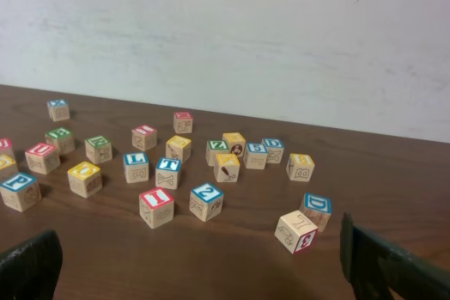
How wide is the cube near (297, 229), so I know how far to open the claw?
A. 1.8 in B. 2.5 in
A. 1.8 in

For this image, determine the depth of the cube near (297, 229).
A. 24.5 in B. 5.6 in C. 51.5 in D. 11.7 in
D. 11.7 in

